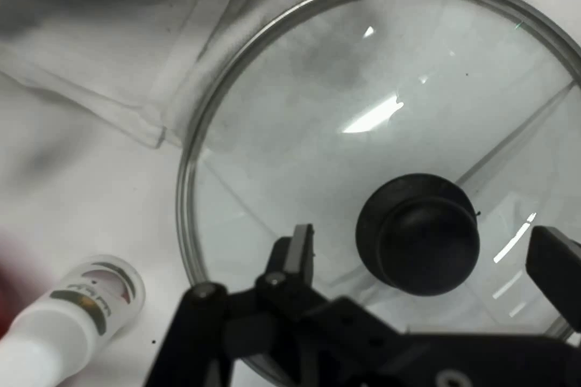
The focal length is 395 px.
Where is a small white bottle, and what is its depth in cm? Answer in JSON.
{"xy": [80, 317], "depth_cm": 18.1}
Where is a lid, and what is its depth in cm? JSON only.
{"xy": [397, 155], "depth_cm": 22.1}
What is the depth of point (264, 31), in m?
0.204
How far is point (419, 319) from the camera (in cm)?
24.3
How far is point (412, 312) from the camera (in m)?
0.241
